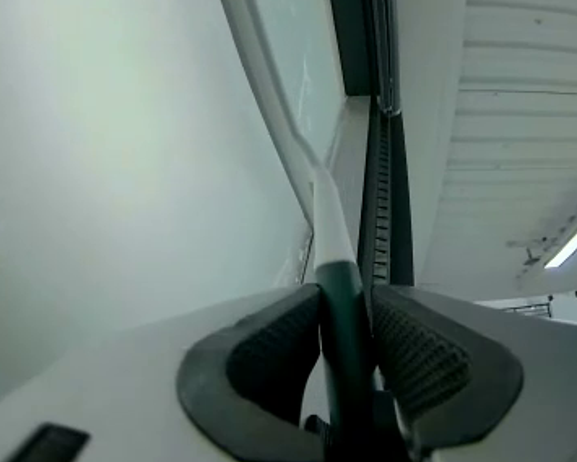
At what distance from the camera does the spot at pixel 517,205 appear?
Approximately 67.6 inches.
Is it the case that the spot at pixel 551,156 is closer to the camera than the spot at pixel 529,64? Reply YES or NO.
NO.
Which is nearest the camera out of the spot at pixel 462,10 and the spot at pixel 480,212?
The spot at pixel 462,10 is nearer.
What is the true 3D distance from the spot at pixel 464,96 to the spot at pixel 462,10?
Best guess: 24.4 inches.
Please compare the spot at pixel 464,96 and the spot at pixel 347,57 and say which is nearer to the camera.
Pretty sure it's the spot at pixel 347,57.
